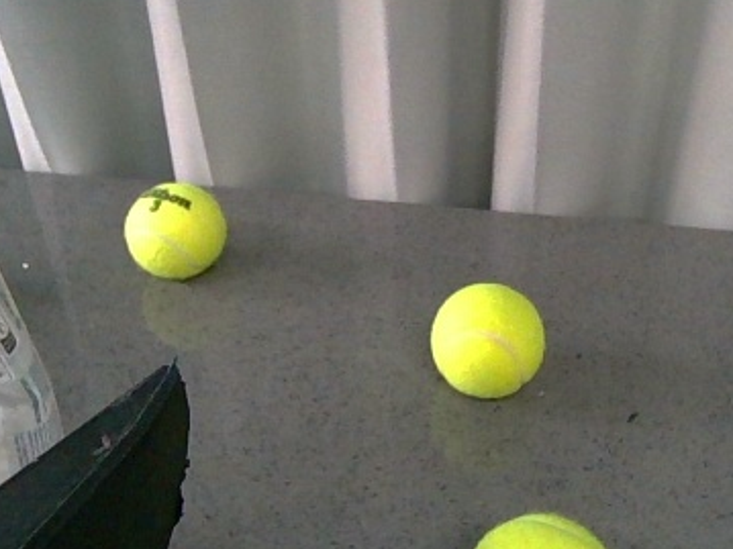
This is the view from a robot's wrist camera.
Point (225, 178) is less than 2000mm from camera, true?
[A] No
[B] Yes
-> B
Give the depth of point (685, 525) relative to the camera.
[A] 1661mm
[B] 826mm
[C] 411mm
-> C
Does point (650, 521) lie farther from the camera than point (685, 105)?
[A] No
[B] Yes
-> A
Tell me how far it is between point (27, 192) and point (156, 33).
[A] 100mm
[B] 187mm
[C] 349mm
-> B
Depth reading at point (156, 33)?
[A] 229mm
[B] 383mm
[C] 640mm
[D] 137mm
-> C
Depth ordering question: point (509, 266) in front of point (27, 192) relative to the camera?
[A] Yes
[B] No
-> A
